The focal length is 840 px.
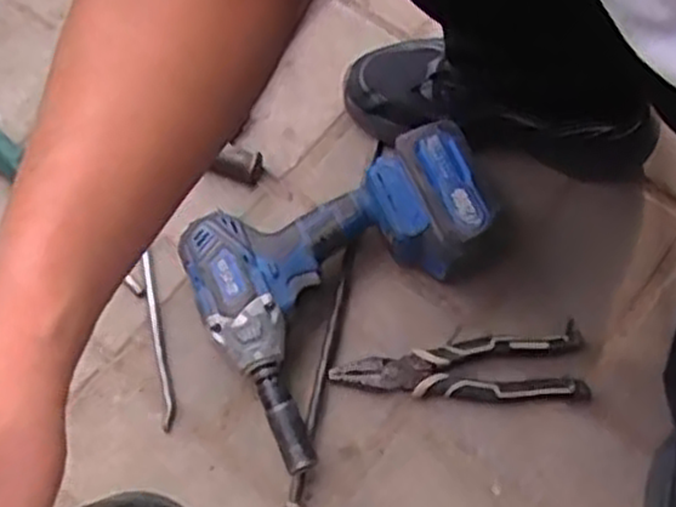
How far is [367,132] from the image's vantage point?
74.7 cm

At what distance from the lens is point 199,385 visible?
653 millimetres

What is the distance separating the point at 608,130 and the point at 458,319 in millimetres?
195

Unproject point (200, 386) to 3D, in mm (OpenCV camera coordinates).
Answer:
(-105, 102, 653)

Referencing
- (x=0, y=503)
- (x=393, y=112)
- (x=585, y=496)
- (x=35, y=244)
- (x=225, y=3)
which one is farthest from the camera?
(x=393, y=112)

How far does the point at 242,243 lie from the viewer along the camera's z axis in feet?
2.134

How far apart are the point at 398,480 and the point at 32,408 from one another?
0.391 m

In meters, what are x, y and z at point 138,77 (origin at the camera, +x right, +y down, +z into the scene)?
(-0.078, -0.069, 0.334)

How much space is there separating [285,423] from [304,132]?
26.5 centimetres

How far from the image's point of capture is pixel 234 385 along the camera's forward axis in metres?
0.653

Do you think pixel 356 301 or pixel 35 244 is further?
pixel 356 301

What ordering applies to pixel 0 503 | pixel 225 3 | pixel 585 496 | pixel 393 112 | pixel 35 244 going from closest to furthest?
1. pixel 0 503
2. pixel 35 244
3. pixel 225 3
4. pixel 585 496
5. pixel 393 112

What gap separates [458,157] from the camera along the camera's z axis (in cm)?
65.3

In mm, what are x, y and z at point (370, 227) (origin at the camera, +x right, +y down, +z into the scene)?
(26, -21, 676)

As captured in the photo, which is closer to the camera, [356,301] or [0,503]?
[0,503]

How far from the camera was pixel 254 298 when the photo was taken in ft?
2.043

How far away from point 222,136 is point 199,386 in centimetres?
31.5

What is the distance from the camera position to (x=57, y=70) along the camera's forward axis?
34.8 cm

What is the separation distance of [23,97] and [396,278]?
1.216 ft

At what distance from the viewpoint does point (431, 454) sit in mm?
630

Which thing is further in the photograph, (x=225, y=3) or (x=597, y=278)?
(x=597, y=278)

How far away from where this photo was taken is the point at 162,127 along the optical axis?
345mm

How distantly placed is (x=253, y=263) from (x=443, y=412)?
184 mm
